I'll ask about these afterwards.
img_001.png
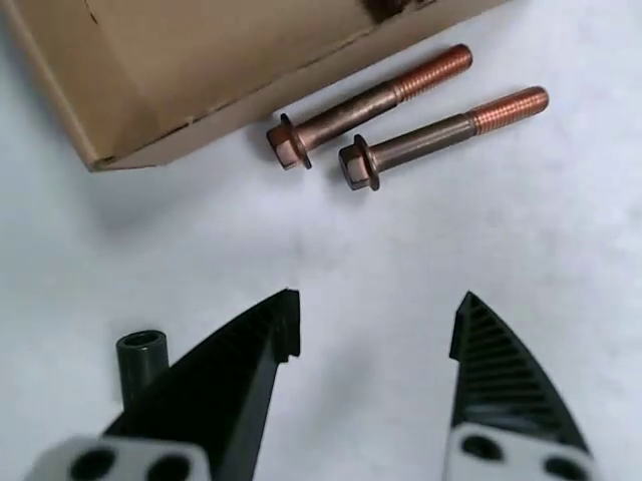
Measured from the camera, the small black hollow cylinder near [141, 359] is 16.0 cm away.
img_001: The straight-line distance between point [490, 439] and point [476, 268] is 9.9 cm.
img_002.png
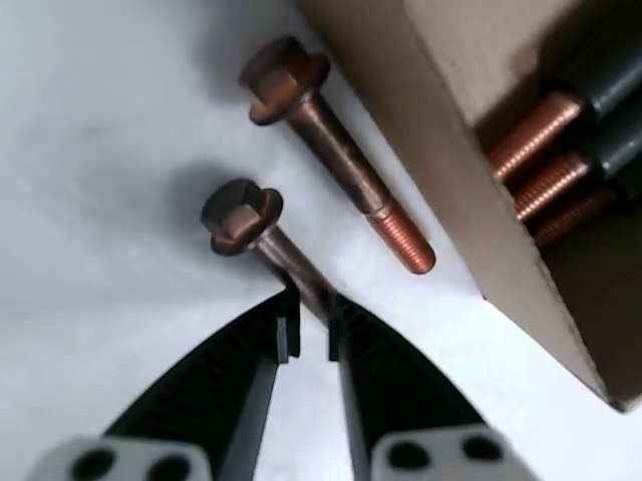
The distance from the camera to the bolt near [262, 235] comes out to 10.9 cm.
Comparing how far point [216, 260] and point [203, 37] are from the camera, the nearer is point [203, 37].
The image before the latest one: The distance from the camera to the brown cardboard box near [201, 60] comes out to 14.7 cm.
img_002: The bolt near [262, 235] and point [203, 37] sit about 4.7 cm from each other.
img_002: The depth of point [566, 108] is 12.1 cm.
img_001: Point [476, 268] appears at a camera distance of 16.4 cm.
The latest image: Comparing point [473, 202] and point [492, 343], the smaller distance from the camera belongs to point [473, 202].
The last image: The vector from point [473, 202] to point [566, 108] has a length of 4.5 cm.
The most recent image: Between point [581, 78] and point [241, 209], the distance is 9.2 cm.
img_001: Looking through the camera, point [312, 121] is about 14.6 cm away.
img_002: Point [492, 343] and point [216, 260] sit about 10.8 cm from each other.
